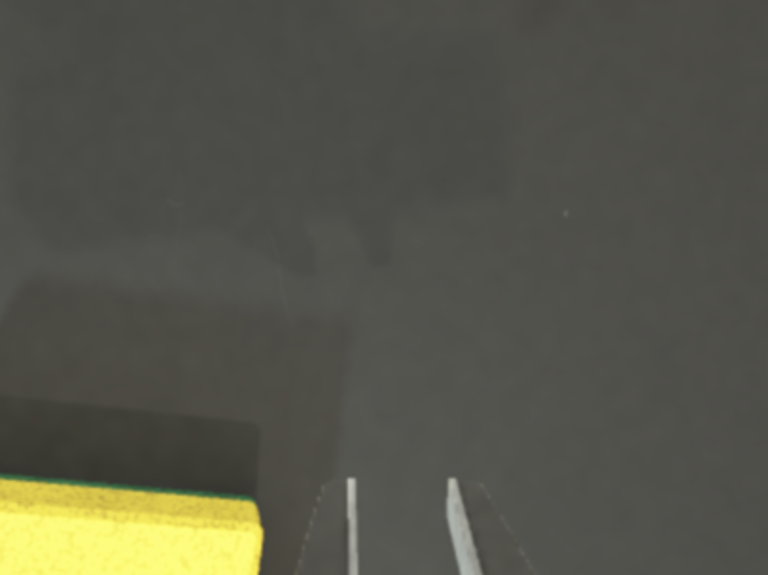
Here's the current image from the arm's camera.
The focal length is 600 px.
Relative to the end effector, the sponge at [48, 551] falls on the left.
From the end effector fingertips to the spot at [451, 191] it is 13cm.
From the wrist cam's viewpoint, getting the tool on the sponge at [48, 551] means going down.
